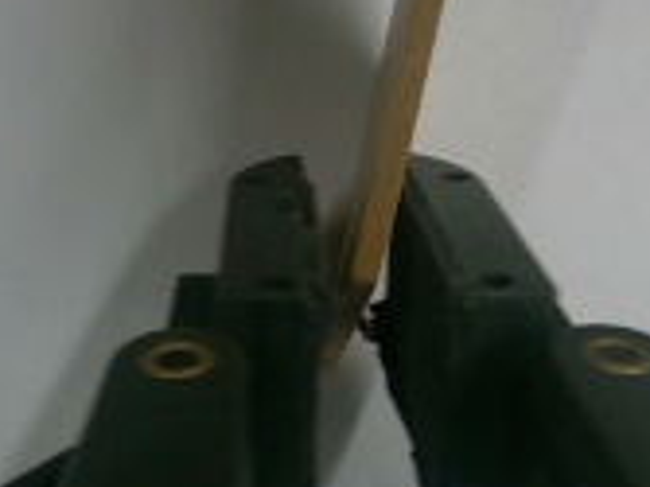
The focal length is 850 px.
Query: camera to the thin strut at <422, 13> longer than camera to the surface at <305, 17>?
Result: no
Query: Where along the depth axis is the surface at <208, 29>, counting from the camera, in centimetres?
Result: 13.1
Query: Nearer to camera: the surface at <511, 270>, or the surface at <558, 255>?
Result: surface at <511, 270>
